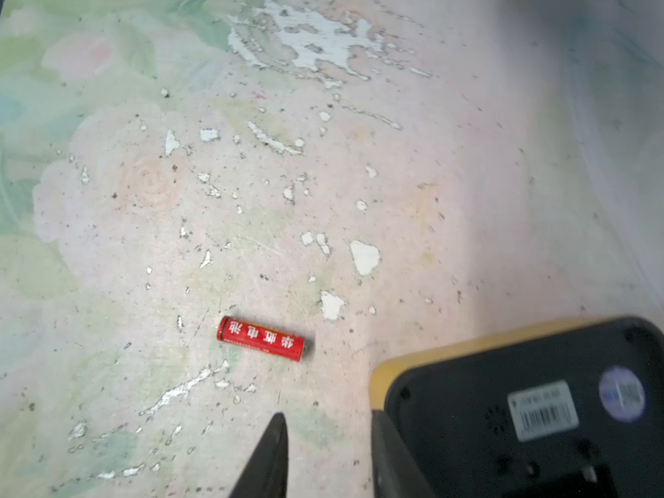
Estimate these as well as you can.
So which is further, the battery at (261,339) or pixel (122,159)?
Options: pixel (122,159) | the battery at (261,339)
Answer:
pixel (122,159)
What's the depth to pixel (494,324)?
Options: 19.1 centimetres | 39.1 centimetres
Answer:
19.1 centimetres
I'd like the distance from the camera to the alarm at (533,416).
Options: 44.4 centimetres | 14.7 centimetres | 25.5 centimetres | 8.4 centimetres
Answer:
14.7 centimetres
How far is pixel (494,324) away from the flowered mat at (125,190)?
Options: 45.7 centimetres | 24.8 centimetres | 13.4 centimetres
Answer:
24.8 centimetres
